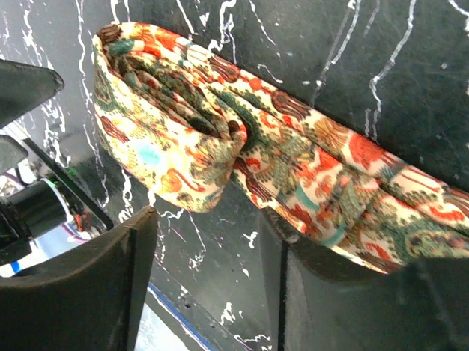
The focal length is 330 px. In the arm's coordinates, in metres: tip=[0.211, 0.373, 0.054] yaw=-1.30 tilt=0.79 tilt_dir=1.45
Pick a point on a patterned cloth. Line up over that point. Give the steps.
Patterned cloth: pixel (216, 126)
Where the gripper would land: (226, 199)
Offset right in the image ~ -0.013 m
Offset up in the image ~ 0.033 m
Image right, in the arm's axes = (cos(yaw), sin(yaw)) = (cos(-1.30), sin(-1.30)) = (0.267, -0.964)
Image up, in the arm's axes = (-sin(yaw), cos(yaw)) = (0.964, 0.267)
Move = offset right * image right + offset up * image up = -0.013 * (0.267, -0.964) + 0.033 * (0.964, 0.267) = (0.028, 0.021) m
New position = tip + move = (0.211, 0.373) + (0.028, 0.021) = (0.239, 0.394) m
Distance to move = sqrt(0.028**2 + 0.021**2) = 0.035 m
Lined up to begin with (within 0.02 m)? 0.035 >= 0.02, so no
